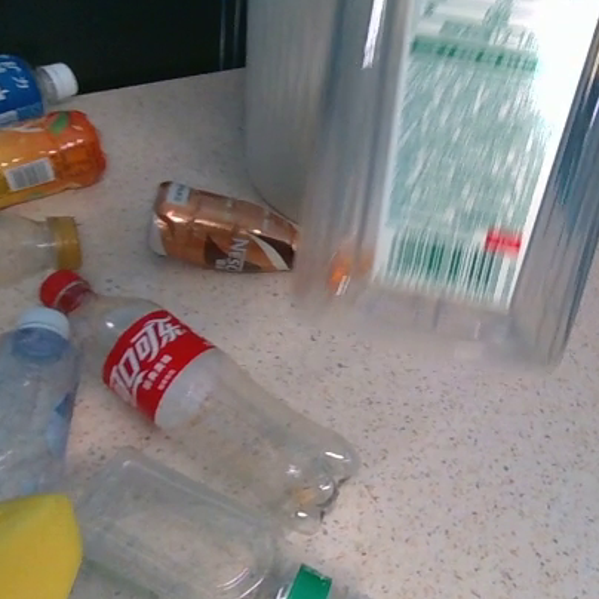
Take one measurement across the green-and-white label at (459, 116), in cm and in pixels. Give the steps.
Actual size ~ 2.8 cm
Edge pixels: (400, 104), (561, 137)
Size in the image = sqrt((561 - 400)**2 + (137 - 104)**2) = 164 px
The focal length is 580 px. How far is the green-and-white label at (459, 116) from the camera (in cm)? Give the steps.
Depth = focal length * actual size / size in the image = 580 * 2.8 / 164 = 9.9 cm
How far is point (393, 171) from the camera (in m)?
0.101
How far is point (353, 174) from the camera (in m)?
0.103
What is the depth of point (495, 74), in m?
0.094
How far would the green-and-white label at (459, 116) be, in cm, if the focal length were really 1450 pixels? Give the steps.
Depth = focal length * actual size / size in the image = 1450 * 2.8 / 164 = 24.8 cm
